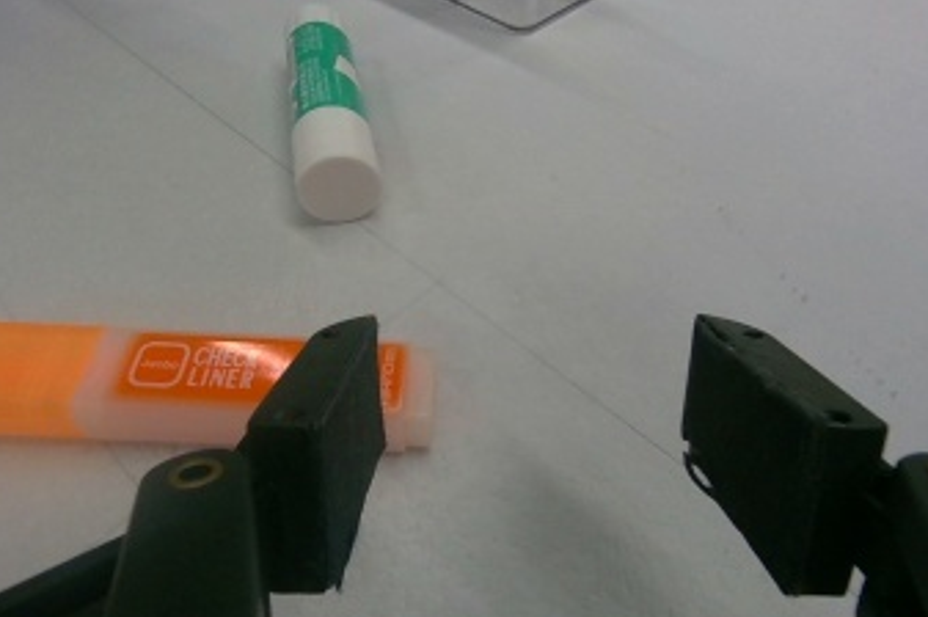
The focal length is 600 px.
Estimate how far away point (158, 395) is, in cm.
13.3
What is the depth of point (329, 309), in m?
0.170
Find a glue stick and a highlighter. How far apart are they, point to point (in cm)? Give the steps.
Glue stick: at (334, 155), depth ≈ 17.2 cm
Highlighter: at (17, 378), depth ≈ 13.3 cm
Difference in the image plane ≈ 8.7 cm
Depth difference = 17.2 − 13.3 = 3.9 cm
Distance = √(difference in the image plane² + depth difference²) = √(8.7² + 3.9²) = 9.5 cm
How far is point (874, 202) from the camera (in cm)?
20.2
